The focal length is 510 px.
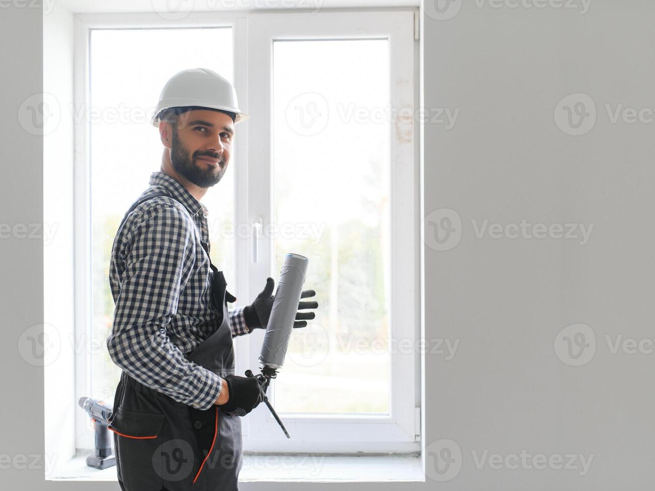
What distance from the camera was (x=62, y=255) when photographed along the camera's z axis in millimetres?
1760

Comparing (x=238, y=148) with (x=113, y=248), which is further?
(x=238, y=148)

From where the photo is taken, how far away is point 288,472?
5.50ft

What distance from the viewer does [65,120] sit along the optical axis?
1781 mm

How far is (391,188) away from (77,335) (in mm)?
1210

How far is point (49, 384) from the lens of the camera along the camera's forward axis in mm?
1666

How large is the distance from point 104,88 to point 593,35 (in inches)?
64.2

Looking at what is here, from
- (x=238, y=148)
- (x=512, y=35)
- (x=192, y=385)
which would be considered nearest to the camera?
(x=192, y=385)

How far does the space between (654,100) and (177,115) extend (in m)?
1.37

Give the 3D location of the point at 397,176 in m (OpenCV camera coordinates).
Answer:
(0.24, -0.24, 1.77)

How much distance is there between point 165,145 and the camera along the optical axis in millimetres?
1303

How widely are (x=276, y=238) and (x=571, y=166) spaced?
3.21 feet

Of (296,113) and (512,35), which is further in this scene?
(296,113)

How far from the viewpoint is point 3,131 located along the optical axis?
1.64 meters

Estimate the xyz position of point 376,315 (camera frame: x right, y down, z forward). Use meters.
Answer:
(0.17, 0.25, 1.81)

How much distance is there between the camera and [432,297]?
1.54 m

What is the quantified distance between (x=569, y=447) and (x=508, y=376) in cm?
28

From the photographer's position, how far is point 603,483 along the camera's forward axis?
4.95ft

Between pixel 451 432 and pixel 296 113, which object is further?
pixel 296 113

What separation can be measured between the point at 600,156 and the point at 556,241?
289 millimetres

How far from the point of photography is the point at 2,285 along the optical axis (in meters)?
1.64

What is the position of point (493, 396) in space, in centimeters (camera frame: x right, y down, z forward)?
(50, 45, 153)

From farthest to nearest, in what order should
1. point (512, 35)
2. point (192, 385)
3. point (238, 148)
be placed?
point (238, 148)
point (512, 35)
point (192, 385)
